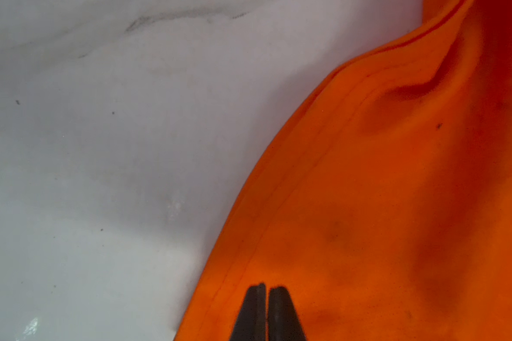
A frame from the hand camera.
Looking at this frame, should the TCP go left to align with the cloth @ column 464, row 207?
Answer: No
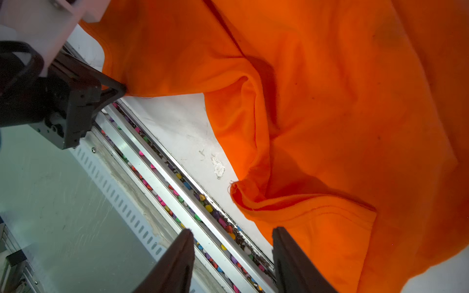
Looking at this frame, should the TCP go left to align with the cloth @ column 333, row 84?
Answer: No
